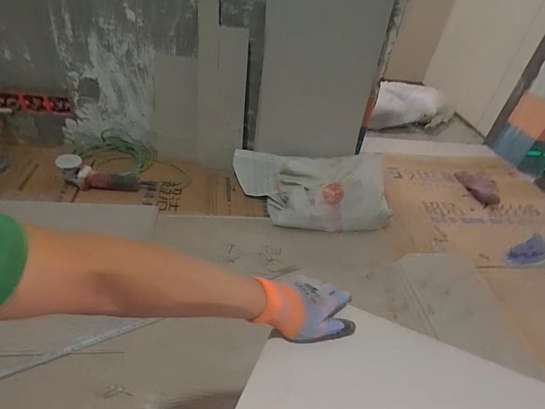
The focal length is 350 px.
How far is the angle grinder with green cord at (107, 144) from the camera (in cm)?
132.1
